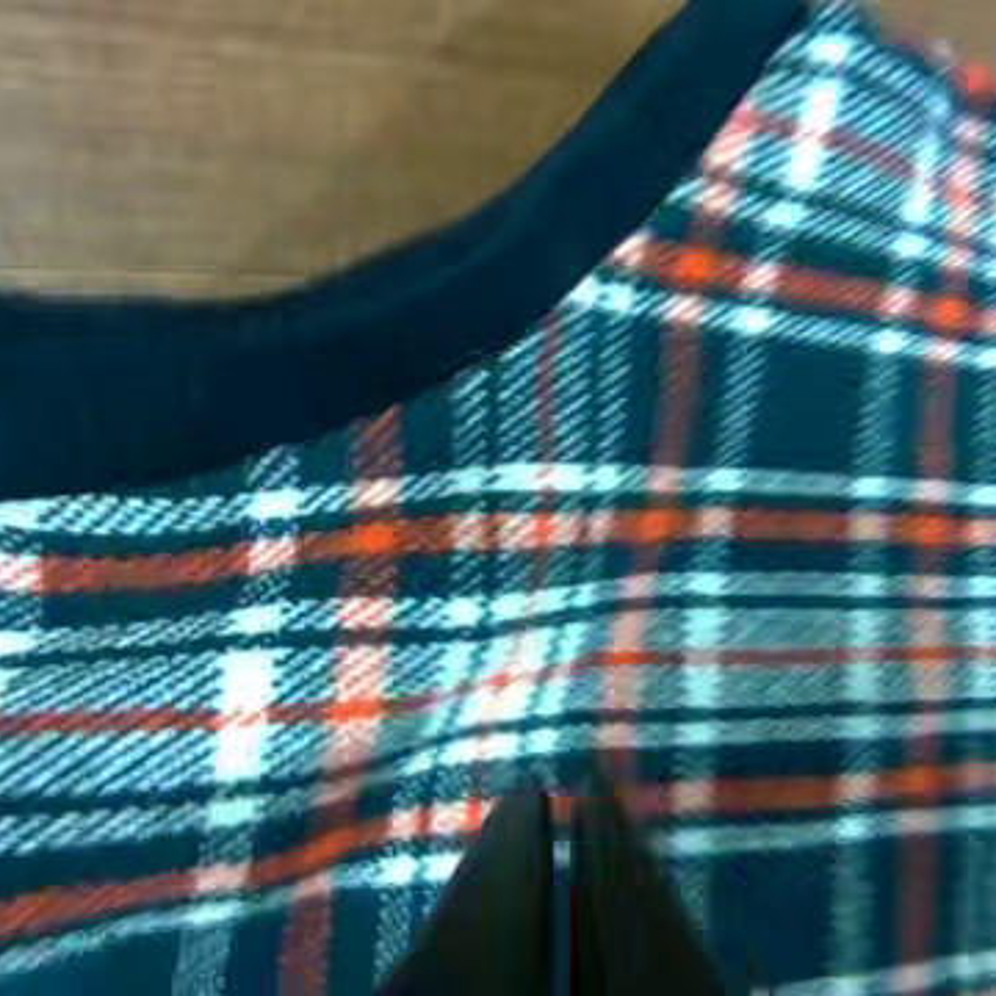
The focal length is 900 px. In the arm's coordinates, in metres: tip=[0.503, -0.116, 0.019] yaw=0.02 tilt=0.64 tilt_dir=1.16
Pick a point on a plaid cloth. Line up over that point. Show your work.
Plaid cloth: at (930, 499)
Where the gripper would land: (504, 774)
Error right in the picture ≈ 0.069 m
Error up in the picture ≈ 0.041 m
Picture right, in the arm's axes = (cos(yaw), sin(yaw)) = (cos(0.02), sin(0.02)) = (1.000, 0.020)
Picture up, in the arm's axes = (-sin(yaw), cos(yaw)) = (-0.020, 1.000)
Move = error right × picture right + error up × picture up = 0.069 × (1.000, 0.020) + 0.041 × (-0.020, 1.000) = (0.068, 0.042) m
Goal = tip + move = (0.503, -0.116) + (0.068, 0.042) = (0.571, -0.074) m
Length of the move = √(0.068² + 0.042²) = 0.080 m
Lined up before the move (within 0.02 m)? 0.080 ≥ 0.02, so no
